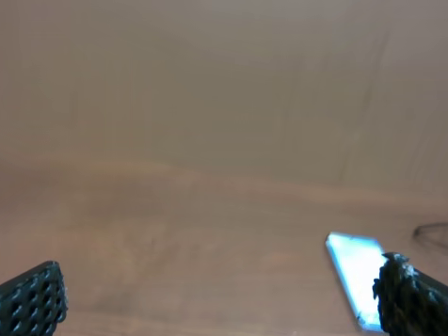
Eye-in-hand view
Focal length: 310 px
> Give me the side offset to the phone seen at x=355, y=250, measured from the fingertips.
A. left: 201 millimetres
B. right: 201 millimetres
B.
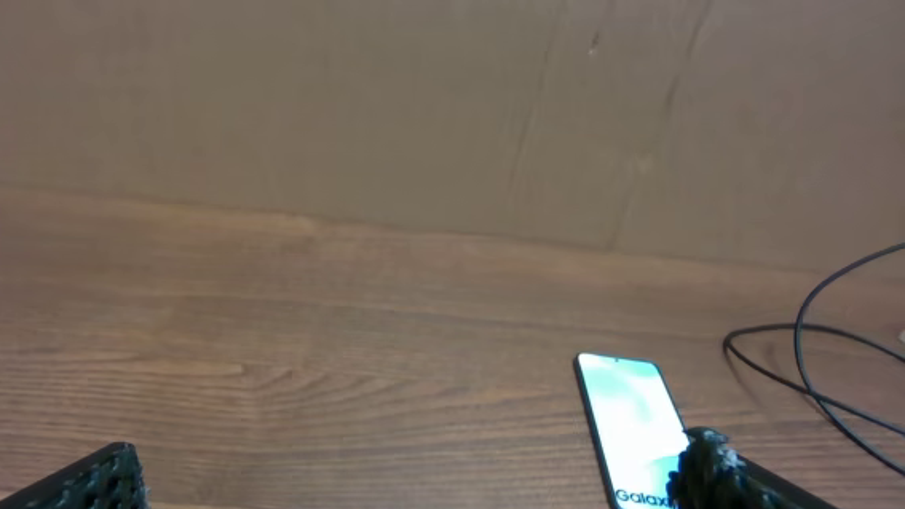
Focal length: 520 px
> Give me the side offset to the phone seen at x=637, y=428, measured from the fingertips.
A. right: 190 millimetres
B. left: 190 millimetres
A.
